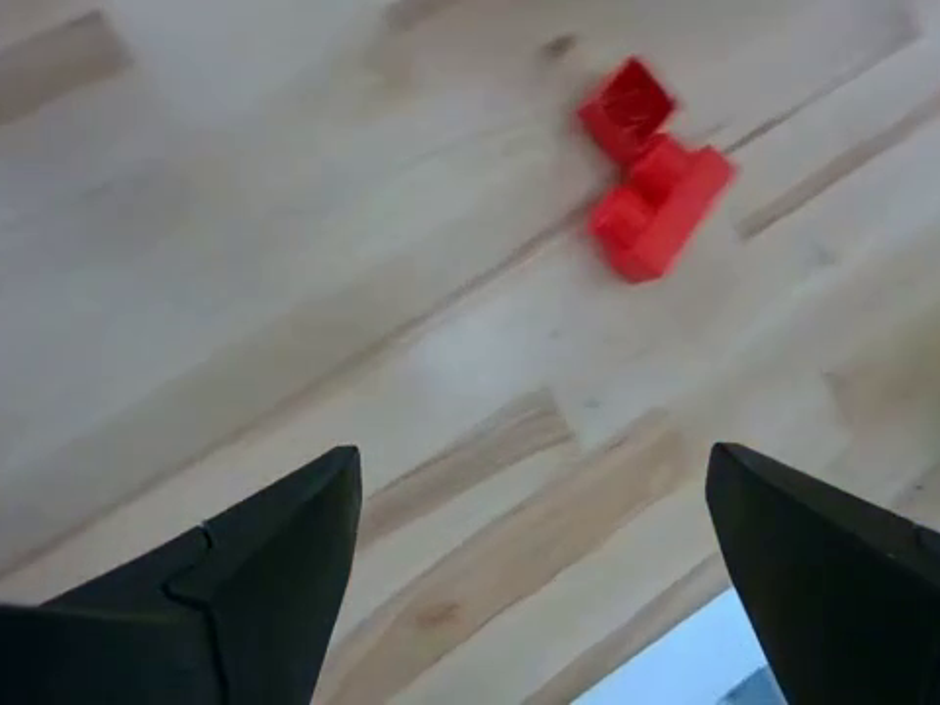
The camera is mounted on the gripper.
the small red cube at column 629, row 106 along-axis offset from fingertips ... 20 cm
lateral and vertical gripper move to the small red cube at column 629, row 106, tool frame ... Right by 5 cm; up by 6 cm
